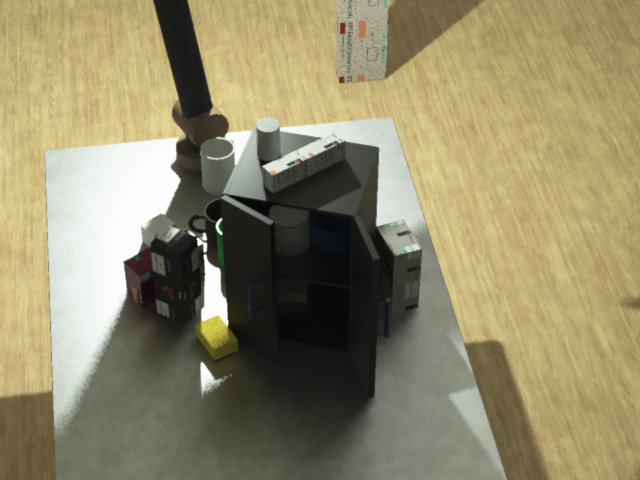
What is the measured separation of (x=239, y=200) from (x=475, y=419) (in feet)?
2.103

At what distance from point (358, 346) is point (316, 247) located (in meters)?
0.220

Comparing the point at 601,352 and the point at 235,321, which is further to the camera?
the point at 601,352

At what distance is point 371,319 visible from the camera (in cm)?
279.1

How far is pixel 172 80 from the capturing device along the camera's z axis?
15.538ft

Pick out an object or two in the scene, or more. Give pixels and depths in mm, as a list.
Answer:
- mug [217,164]: 3344 mm

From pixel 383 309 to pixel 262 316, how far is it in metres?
0.315

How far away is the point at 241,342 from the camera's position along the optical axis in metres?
3.052

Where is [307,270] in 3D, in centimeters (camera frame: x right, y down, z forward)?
(-2.5, 6.1, 293.7)

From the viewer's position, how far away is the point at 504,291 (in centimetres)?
402.9

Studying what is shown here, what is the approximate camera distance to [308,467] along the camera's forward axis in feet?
9.253

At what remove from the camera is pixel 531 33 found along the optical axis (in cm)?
493.4

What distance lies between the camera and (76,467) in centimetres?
281.9

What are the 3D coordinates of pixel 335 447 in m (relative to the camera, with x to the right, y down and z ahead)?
(0.030, 0.405, 2.857)

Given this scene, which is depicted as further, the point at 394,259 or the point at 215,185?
the point at 215,185

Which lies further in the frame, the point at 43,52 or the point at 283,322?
the point at 43,52

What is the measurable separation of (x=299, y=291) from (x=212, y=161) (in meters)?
0.412

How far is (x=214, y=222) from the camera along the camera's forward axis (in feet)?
10.579
